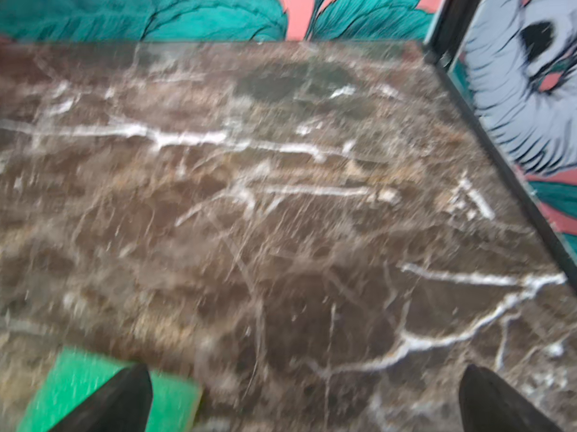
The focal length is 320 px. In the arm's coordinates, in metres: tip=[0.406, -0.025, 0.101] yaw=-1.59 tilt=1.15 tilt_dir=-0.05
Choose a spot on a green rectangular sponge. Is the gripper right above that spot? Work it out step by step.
Green rectangular sponge: at (79, 373)
Spot straight below the gripper: (286, 426)
Offset right in the picture ≈ -0.099 m
Offset up in the picture ≈ 0.017 m
Picture right, in the arm's axes = (cos(yaw), sin(yaw)) = (cos(-1.59), sin(-1.59)) = (-0.019, -1.000)
Picture up, in the arm's axes = (-sin(yaw), cos(yaw)) = (1.000, -0.019)
Move = offset right · picture right + offset up · picture up = -0.099 · (-0.019, -1.000) + 0.017 · (1.000, -0.019) = (0.019, 0.099) m
Goal = tip + move = (0.406, -0.025) + (0.019, 0.099) = (0.425, 0.074) m
Length of the move = √(0.019² + 0.099²) = 0.101 m
Lined up (within 0.02 m)? 0.101 ≥ 0.02, so no
